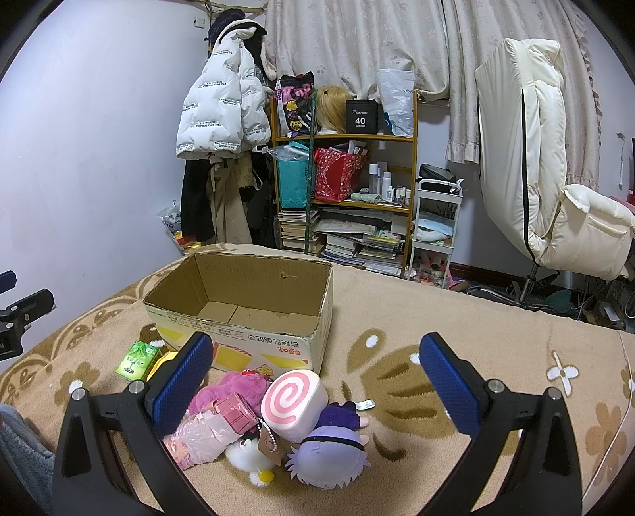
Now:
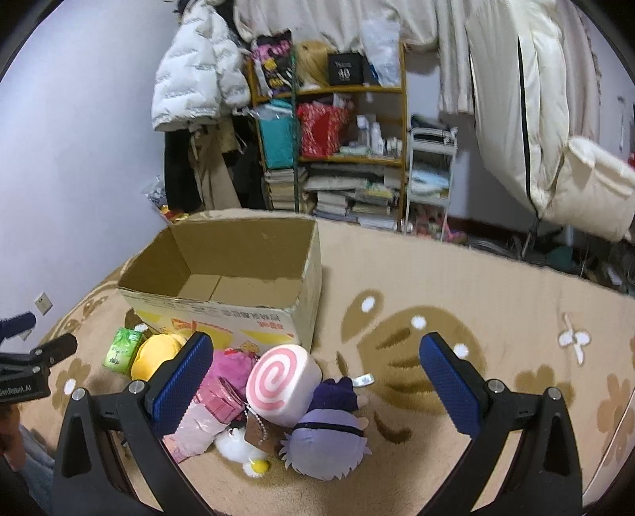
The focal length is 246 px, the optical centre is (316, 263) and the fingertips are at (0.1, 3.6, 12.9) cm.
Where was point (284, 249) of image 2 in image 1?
[301, 287]
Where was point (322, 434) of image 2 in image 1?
[328, 445]
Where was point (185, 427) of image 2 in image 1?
[199, 435]
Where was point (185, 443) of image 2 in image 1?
[197, 450]
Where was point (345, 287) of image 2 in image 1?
[352, 325]
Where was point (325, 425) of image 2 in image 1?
[332, 439]
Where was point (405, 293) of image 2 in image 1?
[406, 332]
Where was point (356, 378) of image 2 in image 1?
[359, 403]
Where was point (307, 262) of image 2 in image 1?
[324, 300]
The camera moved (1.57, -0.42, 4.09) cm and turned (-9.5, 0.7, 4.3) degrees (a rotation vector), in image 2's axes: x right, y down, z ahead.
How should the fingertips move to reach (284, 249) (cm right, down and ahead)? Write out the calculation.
Same point in image 1: (301, 287)
Lens distortion: small
Corrected for the turn = (301, 287) rotated by (9.5, -0.7, -4.3) degrees = (298, 247)
Disparity in x = 298 - 284 = 14 px
Pixels from centre = 298 - 316 = -18 px
Depth = (focal length * move right - pixels from centre * move ahead) / disparity = (246 * 1.57 - (-18) * 4.09) / 14 = (386.22 - (-73.62)) / 14 = 459.84 / 14 = 32.8 cm
Right of the camera ~ -4.4 cm
Down from the camera ~ -2.0 cm
Offset = (right, down, depth) - fingertips = (-4.4, -2.0, 32.8) - (0.1, 3.6, 12.9) = (-4.5, -5.6, 19.9) cm
Is that point where the fingertips would close? no
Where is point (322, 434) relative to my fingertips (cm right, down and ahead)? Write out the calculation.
Same point in image 1: (328, 445)
Lens distortion: too large to triangulate
Depth ~ 16.7 cm
Right of the camera ~ 0.4 cm
Down from the camera ~ 14.0 cm
Offset = (right, down, depth) - fingertips = (0.4, 14.0, 16.7) - (0.1, 3.6, 12.9) = (0.3, 10.4, 3.8) cm
Is that point where the fingertips would close? no
